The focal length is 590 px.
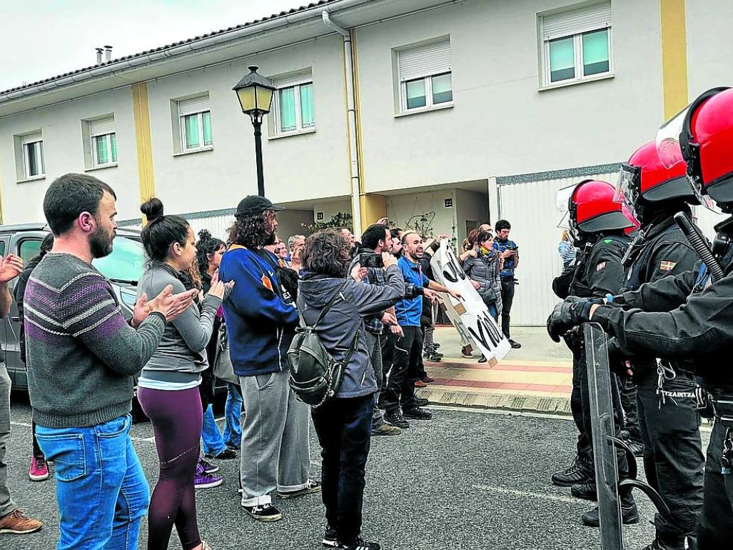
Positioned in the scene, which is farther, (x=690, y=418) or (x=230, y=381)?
(x=230, y=381)

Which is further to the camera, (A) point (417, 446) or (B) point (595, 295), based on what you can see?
(A) point (417, 446)

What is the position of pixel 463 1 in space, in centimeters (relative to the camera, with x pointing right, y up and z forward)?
(178, 501, 1083)

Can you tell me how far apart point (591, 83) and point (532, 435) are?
692cm

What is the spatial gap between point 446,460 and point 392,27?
936 centimetres

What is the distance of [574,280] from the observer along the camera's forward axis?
12.7ft

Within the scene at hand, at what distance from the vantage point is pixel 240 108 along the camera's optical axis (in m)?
13.4

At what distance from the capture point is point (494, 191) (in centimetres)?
1088

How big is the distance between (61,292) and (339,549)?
2.04 m

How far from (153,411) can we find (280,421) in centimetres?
105

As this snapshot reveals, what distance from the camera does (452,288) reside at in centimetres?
705

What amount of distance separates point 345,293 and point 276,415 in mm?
1080

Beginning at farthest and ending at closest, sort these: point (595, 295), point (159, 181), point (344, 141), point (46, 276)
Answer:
1. point (159, 181)
2. point (344, 141)
3. point (595, 295)
4. point (46, 276)

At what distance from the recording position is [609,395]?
1.96 m

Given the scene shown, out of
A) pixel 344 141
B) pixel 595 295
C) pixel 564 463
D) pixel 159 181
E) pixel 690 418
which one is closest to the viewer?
pixel 690 418

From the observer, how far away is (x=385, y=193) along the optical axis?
492 inches

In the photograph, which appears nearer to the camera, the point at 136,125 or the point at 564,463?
the point at 564,463

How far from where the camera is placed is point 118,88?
15211mm

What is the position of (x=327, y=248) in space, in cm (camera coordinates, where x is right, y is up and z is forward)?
(-22, 15, 336)

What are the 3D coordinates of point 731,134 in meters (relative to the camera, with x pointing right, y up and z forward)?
(1.14, 0.44, 1.81)

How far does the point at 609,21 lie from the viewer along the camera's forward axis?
385 inches

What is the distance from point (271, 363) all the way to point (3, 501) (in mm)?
1864

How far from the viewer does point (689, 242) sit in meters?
2.02
